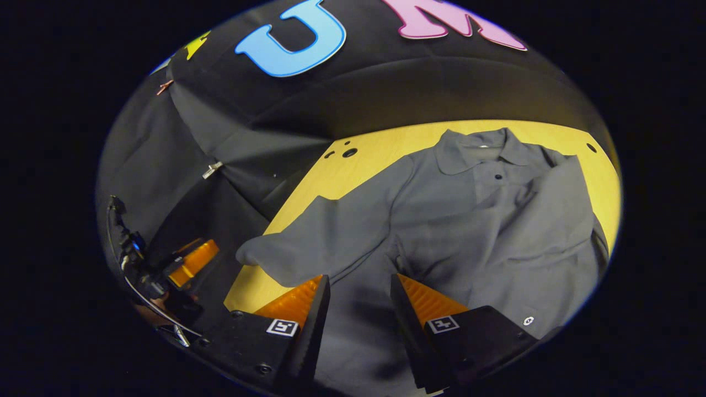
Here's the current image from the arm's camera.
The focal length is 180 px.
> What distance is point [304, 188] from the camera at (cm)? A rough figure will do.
roughly 54 centimeters
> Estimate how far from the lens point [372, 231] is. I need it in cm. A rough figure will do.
roughly 29 centimeters
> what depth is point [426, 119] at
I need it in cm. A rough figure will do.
roughly 46 centimeters
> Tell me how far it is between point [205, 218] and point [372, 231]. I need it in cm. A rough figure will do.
roughly 82 centimeters
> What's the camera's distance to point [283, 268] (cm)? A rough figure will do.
roughly 29 centimeters
